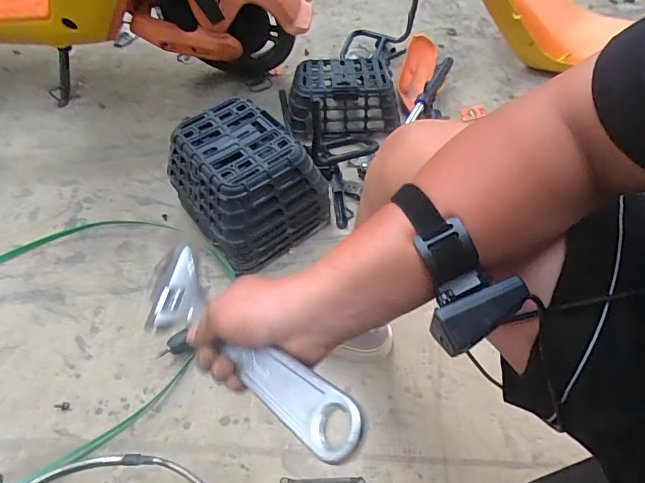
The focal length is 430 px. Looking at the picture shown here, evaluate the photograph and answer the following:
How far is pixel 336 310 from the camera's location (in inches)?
12.09

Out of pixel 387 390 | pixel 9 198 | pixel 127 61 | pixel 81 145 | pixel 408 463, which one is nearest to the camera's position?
pixel 408 463

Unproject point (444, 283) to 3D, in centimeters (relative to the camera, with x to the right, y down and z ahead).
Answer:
(8.7, 3.0, 30.6)

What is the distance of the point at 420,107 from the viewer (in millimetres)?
1232

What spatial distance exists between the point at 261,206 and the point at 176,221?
11.44 inches

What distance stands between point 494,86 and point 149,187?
107.9cm

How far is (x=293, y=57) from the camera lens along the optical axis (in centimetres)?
145.4

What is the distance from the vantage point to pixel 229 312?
319mm

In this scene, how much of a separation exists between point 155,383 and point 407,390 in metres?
0.467

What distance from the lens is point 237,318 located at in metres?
0.317

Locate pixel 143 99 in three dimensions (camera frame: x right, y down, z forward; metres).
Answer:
(-0.563, -0.449, 1.372)

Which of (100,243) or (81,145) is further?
(81,145)

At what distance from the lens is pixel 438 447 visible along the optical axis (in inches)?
28.90

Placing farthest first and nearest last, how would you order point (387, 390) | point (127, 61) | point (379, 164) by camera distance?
point (127, 61) → point (387, 390) → point (379, 164)

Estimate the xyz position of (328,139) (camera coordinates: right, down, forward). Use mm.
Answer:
(18, -277, 1183)

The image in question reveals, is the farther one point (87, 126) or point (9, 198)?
point (87, 126)

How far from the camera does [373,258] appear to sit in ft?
0.999

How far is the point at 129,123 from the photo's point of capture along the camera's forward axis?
129.6 centimetres

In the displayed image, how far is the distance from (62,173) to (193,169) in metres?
0.529

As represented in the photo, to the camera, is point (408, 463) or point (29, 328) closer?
point (408, 463)

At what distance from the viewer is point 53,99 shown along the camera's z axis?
1334mm

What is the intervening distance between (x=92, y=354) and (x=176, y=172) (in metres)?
0.407

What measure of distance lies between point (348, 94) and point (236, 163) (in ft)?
1.506
